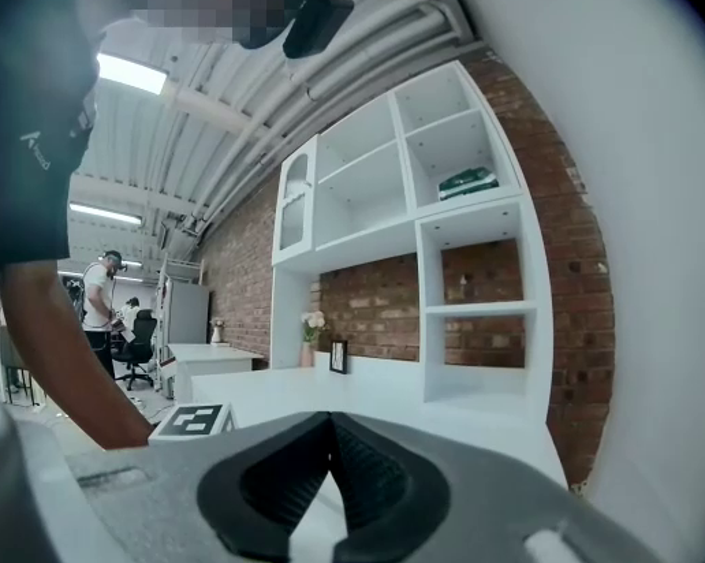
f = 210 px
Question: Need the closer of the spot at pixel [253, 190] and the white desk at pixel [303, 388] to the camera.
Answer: the white desk at pixel [303, 388]

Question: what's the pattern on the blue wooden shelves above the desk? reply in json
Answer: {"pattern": null, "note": "the shelves above the desk are plain white, not blue"}

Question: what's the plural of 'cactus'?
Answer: cacti or cactuses

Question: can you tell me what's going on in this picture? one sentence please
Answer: a gripper's black jaws are in the foreground by a white desk with shelves above it, with someone's arm reaching in on the left and people further back in a workspace with exposed brick.

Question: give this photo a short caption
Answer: gripper at a white desk with shelves

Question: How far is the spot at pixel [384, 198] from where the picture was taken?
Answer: 3.2 ft

